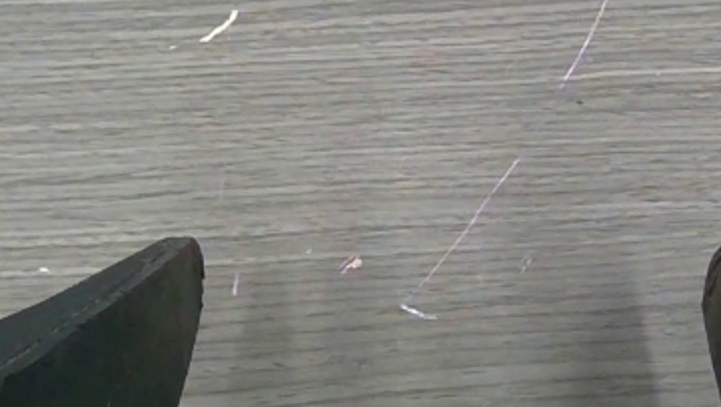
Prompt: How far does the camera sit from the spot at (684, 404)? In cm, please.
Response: Approximately 17.5cm

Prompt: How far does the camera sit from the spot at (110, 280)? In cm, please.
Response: Approximately 12.7cm

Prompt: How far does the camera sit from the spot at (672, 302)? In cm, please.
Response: Approximately 18.3cm

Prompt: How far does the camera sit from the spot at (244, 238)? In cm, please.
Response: Approximately 19.9cm

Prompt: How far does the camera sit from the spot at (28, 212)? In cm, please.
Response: Approximately 20.7cm

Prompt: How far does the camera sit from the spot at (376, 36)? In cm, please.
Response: Approximately 21.6cm

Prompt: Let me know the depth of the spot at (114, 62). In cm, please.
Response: Approximately 22.0cm

